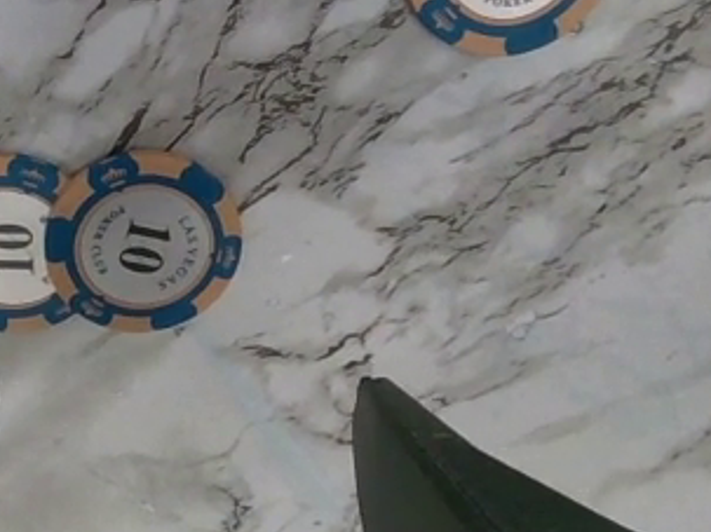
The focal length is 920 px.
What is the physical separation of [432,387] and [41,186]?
0.100 meters

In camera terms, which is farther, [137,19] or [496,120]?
[496,120]

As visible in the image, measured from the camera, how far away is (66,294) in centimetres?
18.5

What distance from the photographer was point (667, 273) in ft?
0.703

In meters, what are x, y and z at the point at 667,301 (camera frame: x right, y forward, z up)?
(0.069, 0.218, -0.008)

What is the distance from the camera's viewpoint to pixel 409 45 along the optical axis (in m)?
0.177

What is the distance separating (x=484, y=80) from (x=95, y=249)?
83 mm

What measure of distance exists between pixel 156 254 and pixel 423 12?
7.0 centimetres

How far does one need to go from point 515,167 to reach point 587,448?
81 millimetres

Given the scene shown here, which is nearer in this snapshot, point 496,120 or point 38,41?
point 38,41

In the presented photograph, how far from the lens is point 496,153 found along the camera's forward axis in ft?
0.629

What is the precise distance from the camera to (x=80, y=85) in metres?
0.168

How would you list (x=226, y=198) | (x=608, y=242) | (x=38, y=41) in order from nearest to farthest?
1. (x=38, y=41)
2. (x=226, y=198)
3. (x=608, y=242)

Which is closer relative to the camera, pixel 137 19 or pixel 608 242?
pixel 137 19

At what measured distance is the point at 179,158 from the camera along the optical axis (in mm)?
176

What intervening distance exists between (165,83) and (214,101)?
0.010m

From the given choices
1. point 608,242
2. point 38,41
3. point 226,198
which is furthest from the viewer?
point 608,242

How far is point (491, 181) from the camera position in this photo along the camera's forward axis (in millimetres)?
195

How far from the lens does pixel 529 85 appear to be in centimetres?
18.6

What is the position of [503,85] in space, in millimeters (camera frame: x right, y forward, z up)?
(28, 185, 35)

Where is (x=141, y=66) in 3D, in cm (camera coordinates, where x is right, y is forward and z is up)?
(-4.0, 16.8, 3.7)

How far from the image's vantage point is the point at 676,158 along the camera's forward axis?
20.0cm

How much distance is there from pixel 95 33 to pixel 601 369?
0.451 feet
